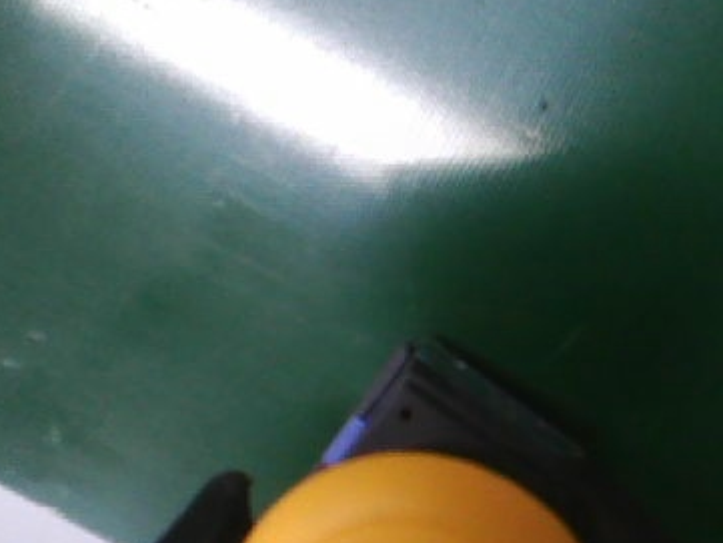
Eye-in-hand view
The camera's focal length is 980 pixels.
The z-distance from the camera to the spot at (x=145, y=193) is 6.8 in.
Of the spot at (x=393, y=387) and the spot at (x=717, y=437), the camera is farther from the spot at (x=717, y=437).
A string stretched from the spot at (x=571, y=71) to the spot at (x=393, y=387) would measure 2.8 in.
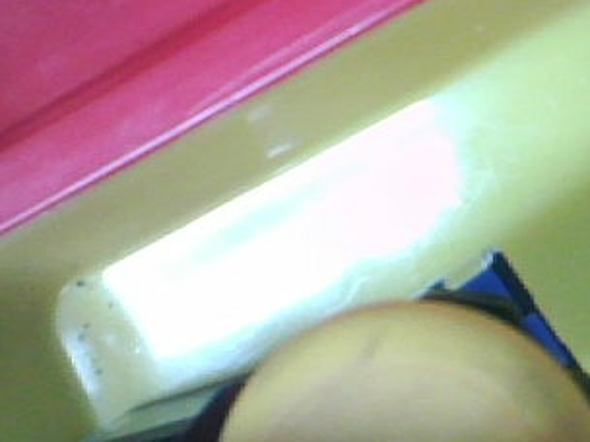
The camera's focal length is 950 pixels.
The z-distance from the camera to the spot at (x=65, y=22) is 8.3 in.
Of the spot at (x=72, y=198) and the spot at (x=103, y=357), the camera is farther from the spot at (x=103, y=357).
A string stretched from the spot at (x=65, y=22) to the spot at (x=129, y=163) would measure 2.0 in.
